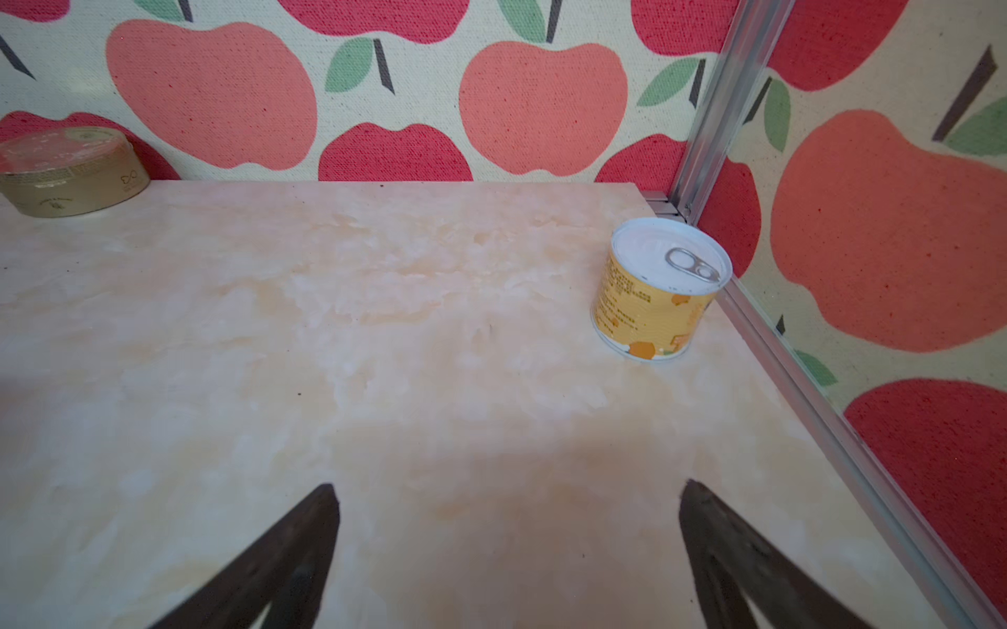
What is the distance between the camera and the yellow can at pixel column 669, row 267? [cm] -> Approx. 22.4 cm
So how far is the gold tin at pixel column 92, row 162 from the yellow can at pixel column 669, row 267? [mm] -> Approx. 494 mm
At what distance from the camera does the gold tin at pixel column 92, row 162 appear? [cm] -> Approx. 31.7 cm
